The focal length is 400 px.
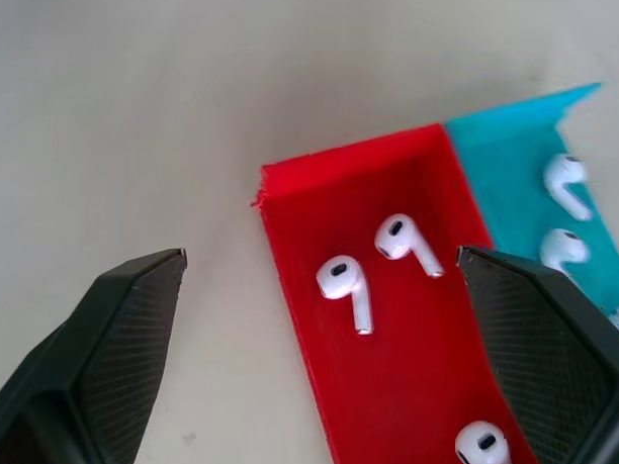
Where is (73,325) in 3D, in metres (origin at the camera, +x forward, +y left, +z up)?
(0.062, 0.037, -0.015)

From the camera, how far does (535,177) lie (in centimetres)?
19.3

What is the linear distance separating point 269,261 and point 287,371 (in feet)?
0.148

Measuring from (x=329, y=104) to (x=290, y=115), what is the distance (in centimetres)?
1.9

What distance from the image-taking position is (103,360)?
6.1cm

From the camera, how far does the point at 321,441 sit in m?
0.154

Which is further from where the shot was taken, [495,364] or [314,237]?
[314,237]

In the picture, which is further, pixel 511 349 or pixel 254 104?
pixel 254 104

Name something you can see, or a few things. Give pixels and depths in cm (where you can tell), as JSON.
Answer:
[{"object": "earbuds", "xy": [395, 239], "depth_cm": 16.5}, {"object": "red tray", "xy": [412, 390]}]

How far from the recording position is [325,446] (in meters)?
0.154

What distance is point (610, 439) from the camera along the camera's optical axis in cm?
5.8

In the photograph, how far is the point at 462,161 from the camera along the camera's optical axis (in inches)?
7.48

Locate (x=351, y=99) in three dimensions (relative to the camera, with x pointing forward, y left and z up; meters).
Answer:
(0.190, -0.020, 0.064)

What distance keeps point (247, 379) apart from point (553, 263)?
0.144 meters

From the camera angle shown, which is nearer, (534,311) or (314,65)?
(534,311)

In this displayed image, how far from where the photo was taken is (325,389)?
0.157 meters

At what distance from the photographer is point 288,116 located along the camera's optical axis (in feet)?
0.606
